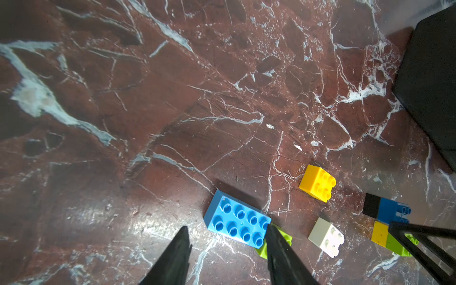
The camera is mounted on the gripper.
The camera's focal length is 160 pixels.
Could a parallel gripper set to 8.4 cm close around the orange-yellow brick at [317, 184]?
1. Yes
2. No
1
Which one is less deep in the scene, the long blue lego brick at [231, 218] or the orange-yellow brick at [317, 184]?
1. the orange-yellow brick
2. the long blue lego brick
2
